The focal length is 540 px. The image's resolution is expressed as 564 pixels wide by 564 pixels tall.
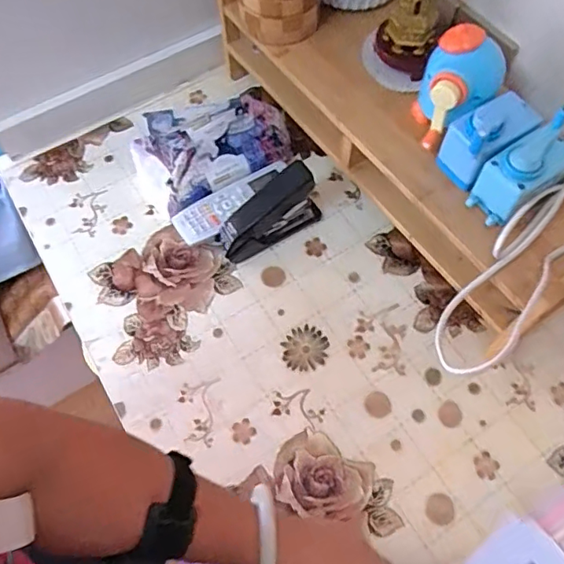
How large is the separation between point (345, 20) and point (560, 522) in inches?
21.90

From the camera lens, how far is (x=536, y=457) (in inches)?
20.68

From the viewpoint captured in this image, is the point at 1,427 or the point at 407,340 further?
the point at 407,340

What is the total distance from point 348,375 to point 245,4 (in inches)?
16.42

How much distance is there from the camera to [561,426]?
21.13 inches

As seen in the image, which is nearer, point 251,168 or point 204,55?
point 251,168

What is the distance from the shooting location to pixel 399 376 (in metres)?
0.562

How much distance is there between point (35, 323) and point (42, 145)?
0.303 metres

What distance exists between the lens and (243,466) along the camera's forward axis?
0.523m

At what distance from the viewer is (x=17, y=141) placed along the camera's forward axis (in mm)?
658

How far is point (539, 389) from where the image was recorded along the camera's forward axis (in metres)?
0.553

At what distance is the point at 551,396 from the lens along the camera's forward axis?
0.549 m

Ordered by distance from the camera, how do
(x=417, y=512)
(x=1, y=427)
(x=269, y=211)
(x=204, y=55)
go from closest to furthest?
1. (x=1, y=427)
2. (x=417, y=512)
3. (x=269, y=211)
4. (x=204, y=55)

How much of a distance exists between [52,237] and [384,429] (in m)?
0.431

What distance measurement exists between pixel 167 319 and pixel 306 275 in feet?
0.530

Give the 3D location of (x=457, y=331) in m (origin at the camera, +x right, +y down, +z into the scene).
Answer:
(0.189, 0.053, 0.584)

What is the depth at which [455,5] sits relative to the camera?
1.931 feet

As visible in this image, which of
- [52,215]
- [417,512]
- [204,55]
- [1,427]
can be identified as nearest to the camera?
[1,427]

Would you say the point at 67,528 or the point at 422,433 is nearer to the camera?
the point at 67,528

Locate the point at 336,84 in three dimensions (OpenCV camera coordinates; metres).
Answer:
(0.061, -0.223, 0.601)

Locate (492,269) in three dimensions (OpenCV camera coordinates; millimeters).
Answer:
(186, -11, 477)

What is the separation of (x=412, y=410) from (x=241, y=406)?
0.172 m

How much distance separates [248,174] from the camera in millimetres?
646
